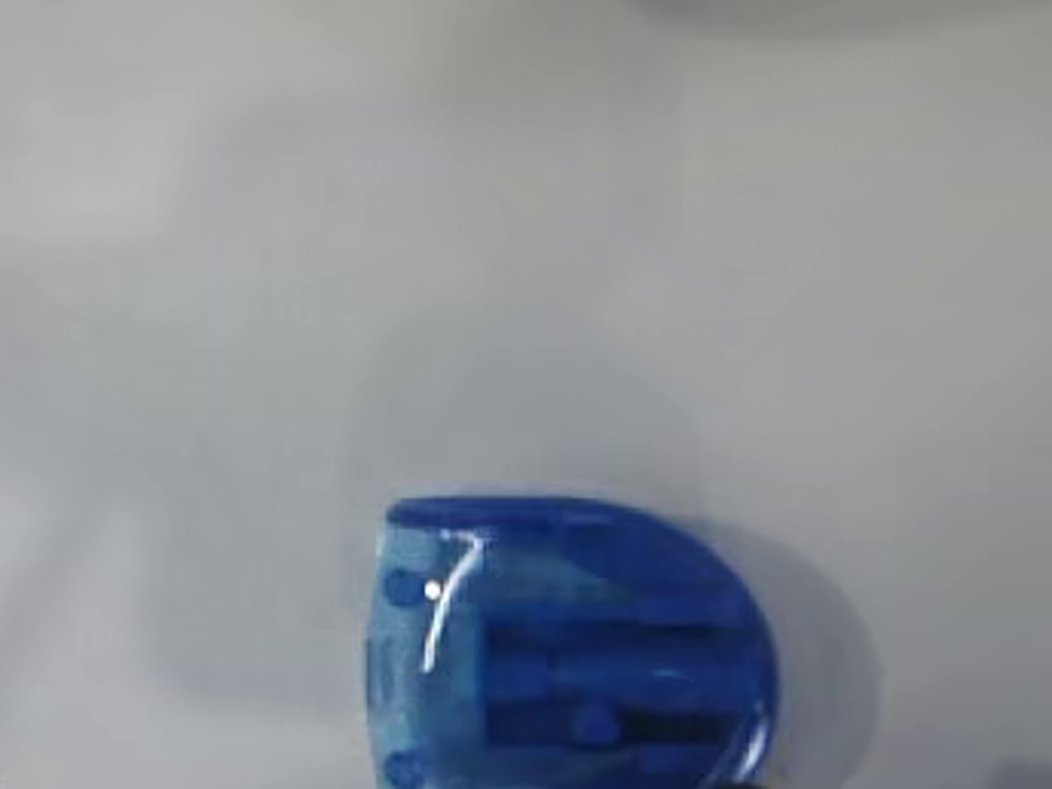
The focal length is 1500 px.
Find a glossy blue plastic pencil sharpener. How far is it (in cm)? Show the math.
Pixel: (573, 671)
Opposite edges: (368, 680), (778, 680)
Apparent span = 778 − 368 = 410 px
True span ≈ 4.1 cm
Depth = focal length × true span / apparent span = 1500 × 4.1 / 410 = 15.0 cm
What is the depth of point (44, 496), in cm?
17.1
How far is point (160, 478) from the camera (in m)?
0.17
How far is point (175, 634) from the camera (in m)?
0.17
